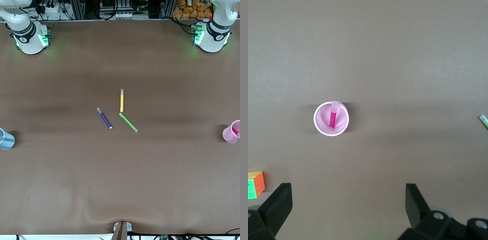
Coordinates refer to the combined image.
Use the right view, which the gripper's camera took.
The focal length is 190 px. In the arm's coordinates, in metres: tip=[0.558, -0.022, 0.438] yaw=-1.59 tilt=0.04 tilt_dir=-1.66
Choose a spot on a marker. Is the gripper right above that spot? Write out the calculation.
Marker: pixel (332, 116)
Going straight down, the gripper lands at: (352, 129)
Gap right in the image ≈ -0.051 m
Gap up in the image ≈ 0.047 m
Image right, in the arm's axes = (cos(yaw), sin(yaw)) = (cos(-1.59), sin(-1.59)) = (-0.019, -1.000)
Image up, in the arm's axes = (-sin(yaw), cos(yaw)) = (1.000, -0.019)
Move = gap right * image right + gap up * image up = -0.051 * (-0.019, -1.000) + 0.047 * (1.000, -0.019) = (0.048, 0.050) m
Target = tip + move = (0.558, -0.022) + (0.048, 0.050) = (0.606, 0.028) m
Length of the move = sqrt(0.048^2 + 0.050^2) = 0.069 m
Lined up (within 0.02 m)? 0.069 >= 0.02, so no
